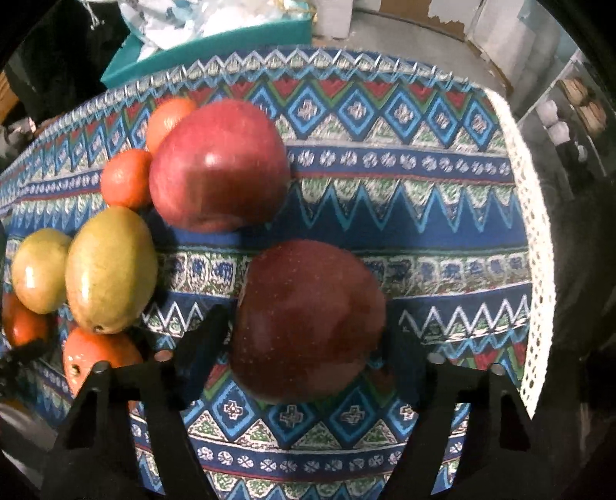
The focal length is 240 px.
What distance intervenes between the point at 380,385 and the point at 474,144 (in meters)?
0.187

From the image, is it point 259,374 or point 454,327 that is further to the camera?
point 454,327

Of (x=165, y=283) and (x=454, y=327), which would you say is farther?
(x=165, y=283)

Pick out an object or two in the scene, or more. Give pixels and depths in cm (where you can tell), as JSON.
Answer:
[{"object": "brighter red apple", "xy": [220, 165], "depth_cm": 8.4}, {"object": "teal crate", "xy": [216, 42]}, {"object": "dark red apple", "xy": [308, 315], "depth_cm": 8.0}]

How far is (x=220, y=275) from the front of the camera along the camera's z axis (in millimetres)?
142

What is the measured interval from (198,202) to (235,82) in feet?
0.433

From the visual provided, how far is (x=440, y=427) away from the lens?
4.2cm

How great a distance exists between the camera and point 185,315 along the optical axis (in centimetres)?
13.6

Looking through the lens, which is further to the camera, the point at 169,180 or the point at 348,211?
the point at 348,211

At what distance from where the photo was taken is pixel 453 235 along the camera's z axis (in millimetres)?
131

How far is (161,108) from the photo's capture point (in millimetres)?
119

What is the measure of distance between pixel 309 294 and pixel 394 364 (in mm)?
45

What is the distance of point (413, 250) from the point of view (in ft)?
0.439

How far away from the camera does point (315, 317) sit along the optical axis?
80mm

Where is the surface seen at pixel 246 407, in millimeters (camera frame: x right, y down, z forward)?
(-31, 97, 119)

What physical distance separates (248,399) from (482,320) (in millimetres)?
154

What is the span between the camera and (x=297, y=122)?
0.155 metres

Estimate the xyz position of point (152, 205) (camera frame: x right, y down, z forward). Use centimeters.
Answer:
(-10.9, -3.2, 15.2)
